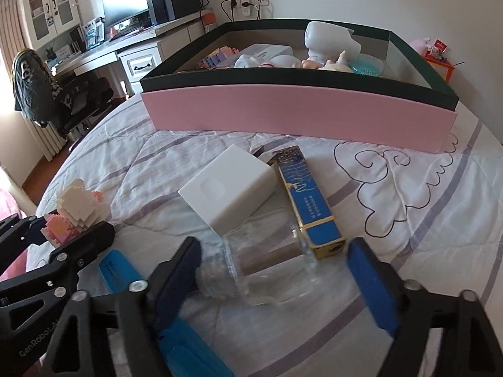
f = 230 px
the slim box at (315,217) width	1.9cm
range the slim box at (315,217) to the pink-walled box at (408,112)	11.1cm
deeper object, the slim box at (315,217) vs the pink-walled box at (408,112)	the pink-walled box
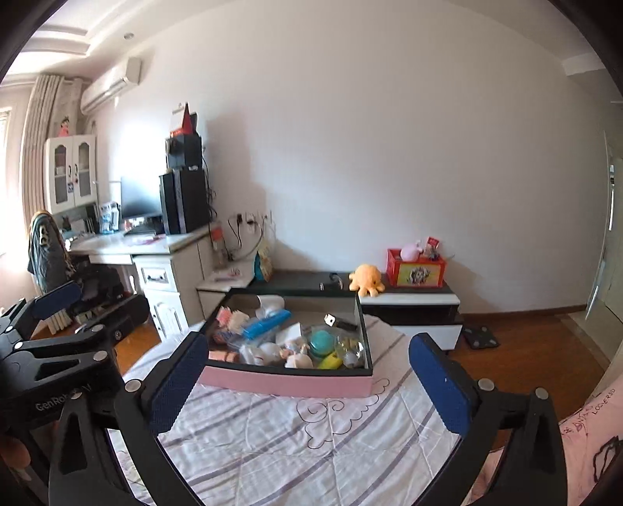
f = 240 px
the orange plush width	15.8cm
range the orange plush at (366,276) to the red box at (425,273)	35.8cm
